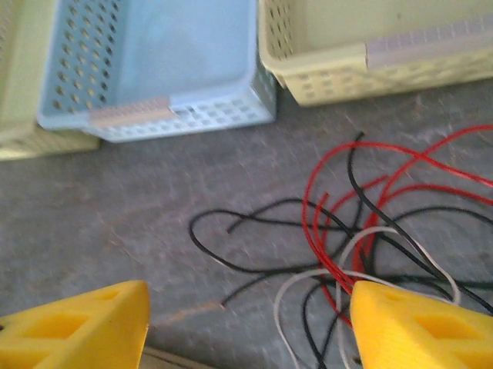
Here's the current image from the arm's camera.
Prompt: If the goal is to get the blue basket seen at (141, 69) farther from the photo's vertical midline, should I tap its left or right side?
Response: right

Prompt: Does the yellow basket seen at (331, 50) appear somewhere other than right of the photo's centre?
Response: no

